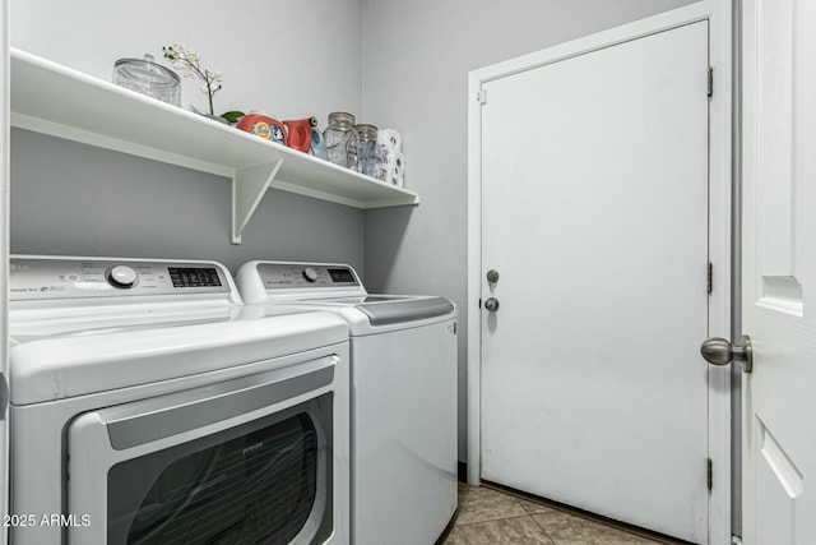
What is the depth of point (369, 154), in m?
2.006
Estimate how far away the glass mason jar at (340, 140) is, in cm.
185.9
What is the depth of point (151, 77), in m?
1.150
